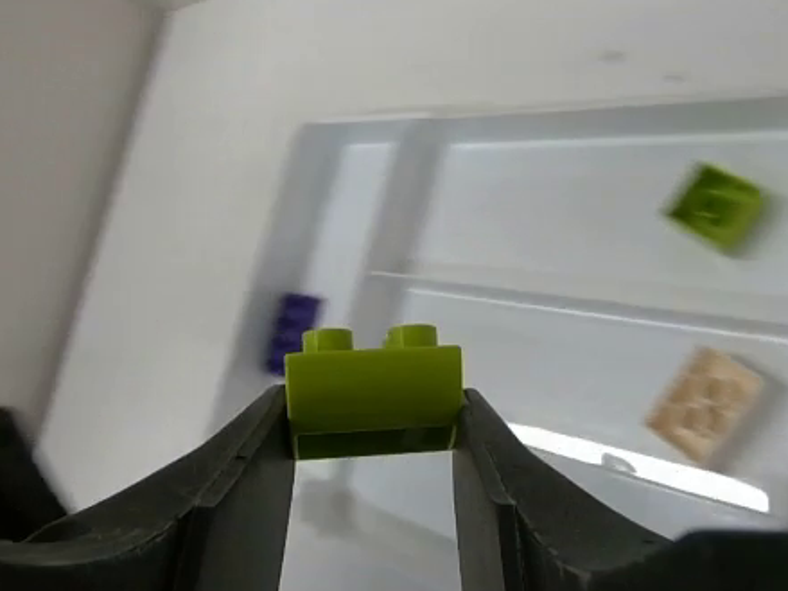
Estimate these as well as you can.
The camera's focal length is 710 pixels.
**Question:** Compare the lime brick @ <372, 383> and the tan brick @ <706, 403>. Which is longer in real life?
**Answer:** tan brick

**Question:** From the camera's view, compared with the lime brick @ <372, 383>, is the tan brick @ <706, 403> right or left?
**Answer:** right

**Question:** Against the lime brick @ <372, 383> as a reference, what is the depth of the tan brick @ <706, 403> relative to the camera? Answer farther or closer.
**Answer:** farther

